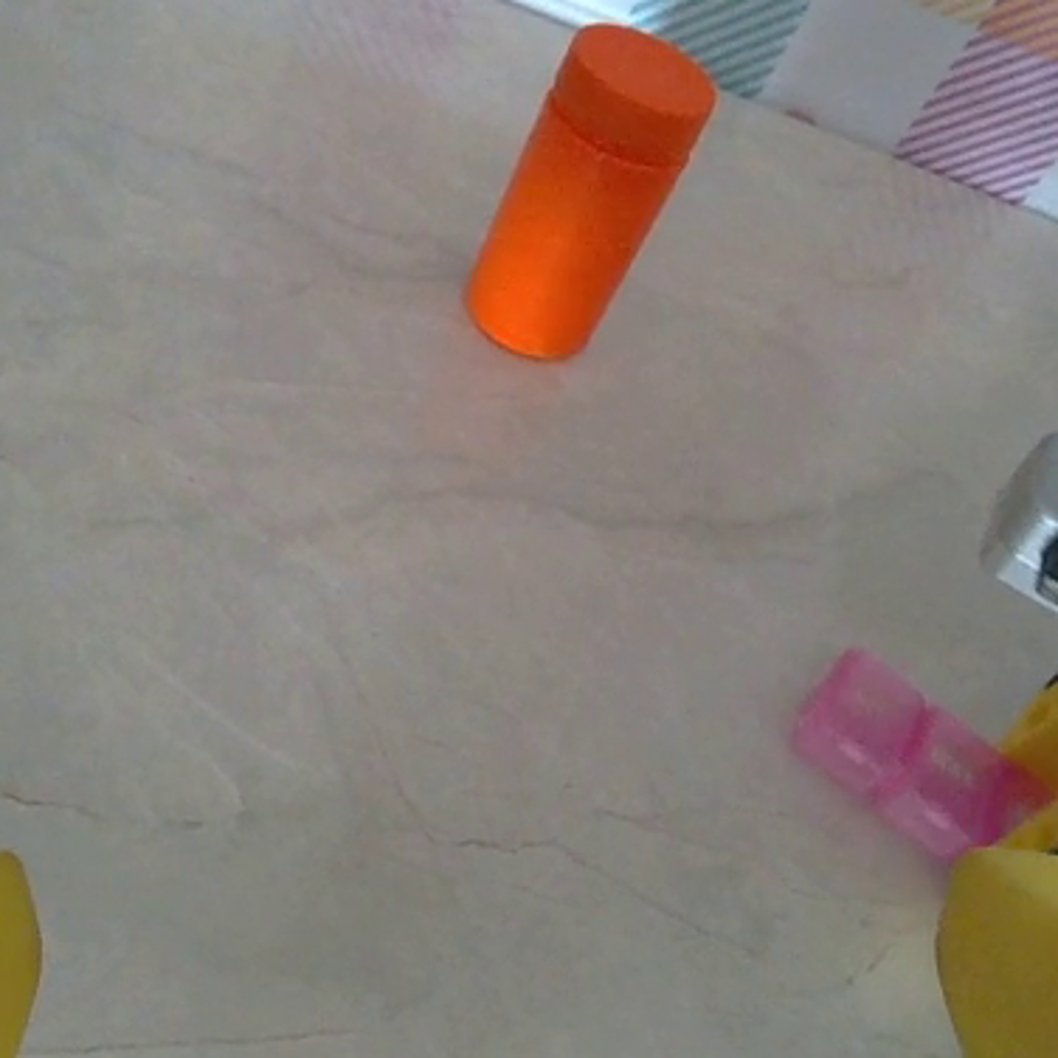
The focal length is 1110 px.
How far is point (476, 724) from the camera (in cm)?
30.7
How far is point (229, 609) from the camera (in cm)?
30.3
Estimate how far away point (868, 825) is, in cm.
32.8
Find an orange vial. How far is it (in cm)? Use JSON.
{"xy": [628, 102], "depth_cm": 33.7}
